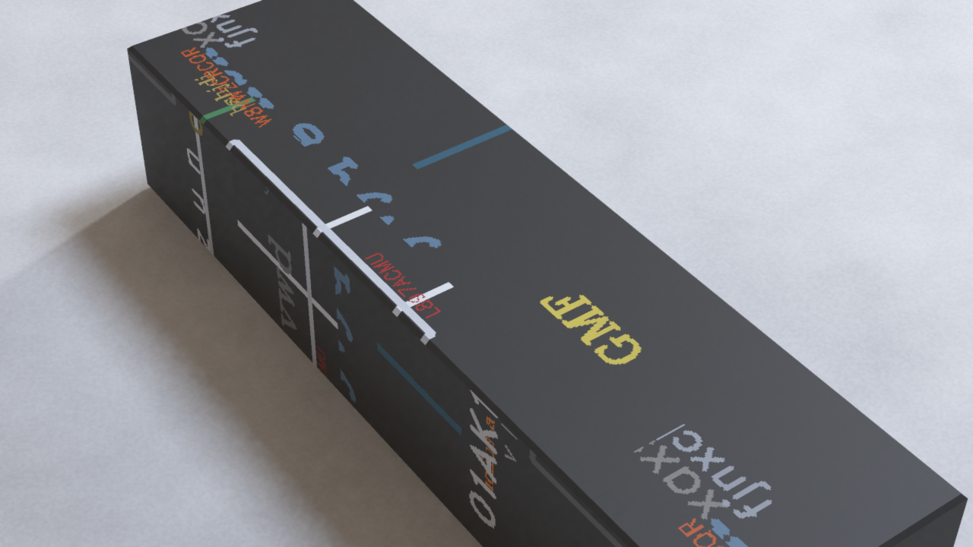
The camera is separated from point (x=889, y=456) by 24.4 centimeters.
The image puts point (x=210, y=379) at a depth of 30.3 centimeters.
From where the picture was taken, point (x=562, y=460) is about 24.2 centimeters away.
